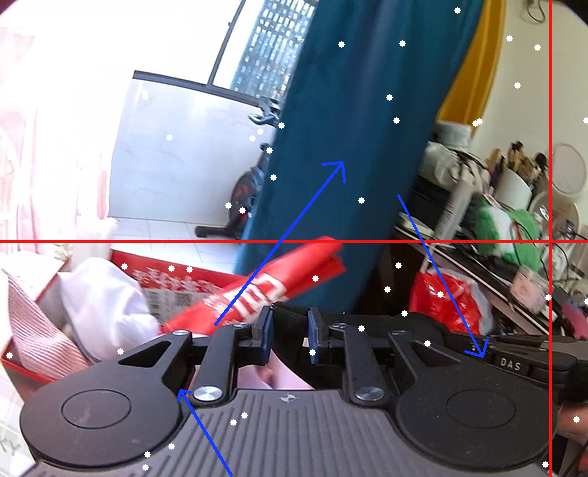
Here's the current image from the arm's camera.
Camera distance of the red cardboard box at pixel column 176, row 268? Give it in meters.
0.364 m
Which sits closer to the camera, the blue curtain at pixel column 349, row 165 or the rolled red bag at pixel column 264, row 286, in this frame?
The rolled red bag
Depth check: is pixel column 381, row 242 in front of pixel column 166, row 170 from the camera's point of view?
Yes
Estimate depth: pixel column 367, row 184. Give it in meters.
0.489 m
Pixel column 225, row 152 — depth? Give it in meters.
1.982 m
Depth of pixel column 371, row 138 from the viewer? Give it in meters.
0.448 m
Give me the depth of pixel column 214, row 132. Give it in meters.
1.872 m
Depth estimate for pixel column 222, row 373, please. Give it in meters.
0.068 m
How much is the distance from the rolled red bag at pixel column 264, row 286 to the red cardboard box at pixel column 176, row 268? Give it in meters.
0.129 m
